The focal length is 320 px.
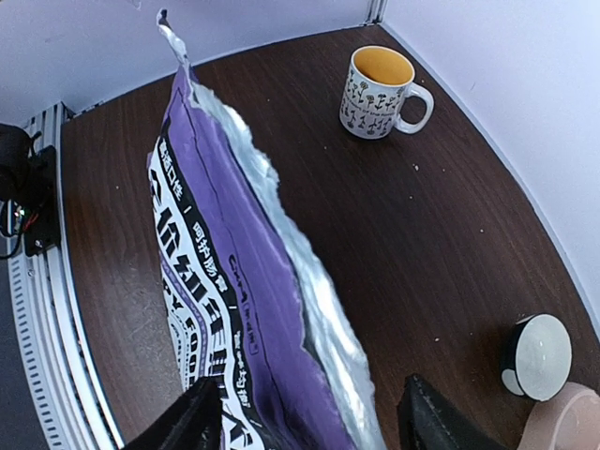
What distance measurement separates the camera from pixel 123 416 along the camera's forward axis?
0.966 feet

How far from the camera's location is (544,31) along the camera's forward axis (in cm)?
32.4

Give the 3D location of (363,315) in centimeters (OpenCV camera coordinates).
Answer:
(7.1, 11.2, 37.0)

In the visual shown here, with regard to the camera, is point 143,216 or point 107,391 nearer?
point 107,391

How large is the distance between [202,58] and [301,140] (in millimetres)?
312

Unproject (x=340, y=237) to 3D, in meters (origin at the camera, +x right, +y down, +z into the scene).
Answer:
(0.046, 0.019, 0.407)

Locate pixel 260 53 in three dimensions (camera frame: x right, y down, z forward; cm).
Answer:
(-8.5, -32.0, 54.2)

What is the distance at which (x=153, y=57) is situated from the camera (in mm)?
507

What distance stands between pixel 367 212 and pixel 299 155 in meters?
0.128

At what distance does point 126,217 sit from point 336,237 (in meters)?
0.290

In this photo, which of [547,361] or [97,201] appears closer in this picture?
[547,361]

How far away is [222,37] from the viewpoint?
1.795 ft

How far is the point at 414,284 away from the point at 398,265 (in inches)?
1.28

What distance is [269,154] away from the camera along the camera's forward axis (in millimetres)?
451

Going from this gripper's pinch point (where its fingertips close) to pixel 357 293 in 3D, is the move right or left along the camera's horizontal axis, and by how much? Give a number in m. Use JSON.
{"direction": "right", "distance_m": 0.063}

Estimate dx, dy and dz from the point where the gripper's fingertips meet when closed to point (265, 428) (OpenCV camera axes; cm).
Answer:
(-1.7, 2.5, 1.2)

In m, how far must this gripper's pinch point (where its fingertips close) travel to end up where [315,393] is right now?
0.023

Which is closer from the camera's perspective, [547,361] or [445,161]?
[547,361]

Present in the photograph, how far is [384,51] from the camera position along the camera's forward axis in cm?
39.7

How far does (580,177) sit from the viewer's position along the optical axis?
1.208 ft

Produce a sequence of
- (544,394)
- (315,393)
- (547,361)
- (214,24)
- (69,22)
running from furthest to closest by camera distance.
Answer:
(214,24)
(69,22)
(547,361)
(544,394)
(315,393)

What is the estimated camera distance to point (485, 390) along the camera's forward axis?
1.102 feet

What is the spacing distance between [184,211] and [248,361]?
78 millimetres

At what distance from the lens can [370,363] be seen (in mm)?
348

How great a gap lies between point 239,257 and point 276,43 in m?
0.579

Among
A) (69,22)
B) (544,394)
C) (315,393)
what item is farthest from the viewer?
(69,22)

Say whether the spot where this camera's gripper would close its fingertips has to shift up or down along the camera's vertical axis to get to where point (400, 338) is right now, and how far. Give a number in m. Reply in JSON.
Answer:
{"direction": "down", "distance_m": 0.088}
